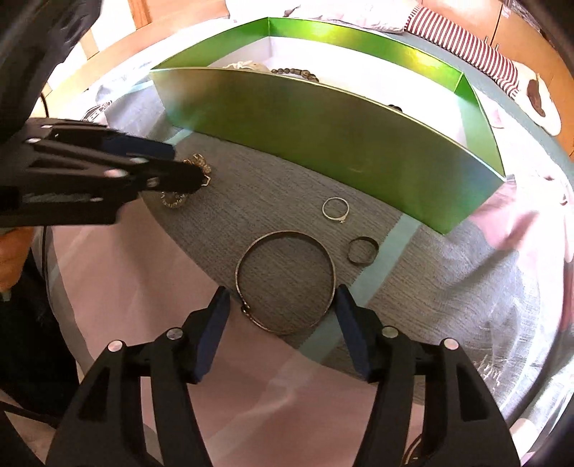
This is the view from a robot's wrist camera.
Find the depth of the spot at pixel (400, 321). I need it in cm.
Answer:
11.1cm.
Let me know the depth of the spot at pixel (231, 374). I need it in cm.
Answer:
10.3cm.
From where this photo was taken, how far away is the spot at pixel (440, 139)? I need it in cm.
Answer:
8.0cm.
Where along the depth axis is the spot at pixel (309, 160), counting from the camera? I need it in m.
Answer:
0.147m.
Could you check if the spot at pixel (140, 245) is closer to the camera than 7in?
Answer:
Yep.
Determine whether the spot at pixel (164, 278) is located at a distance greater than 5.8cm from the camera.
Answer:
Yep.
